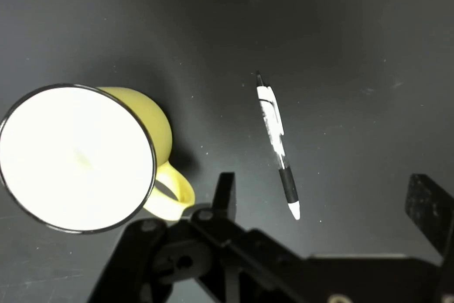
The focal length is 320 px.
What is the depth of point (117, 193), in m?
0.21
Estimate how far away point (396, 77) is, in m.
0.29
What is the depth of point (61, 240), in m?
0.30
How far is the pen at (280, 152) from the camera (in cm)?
30.5
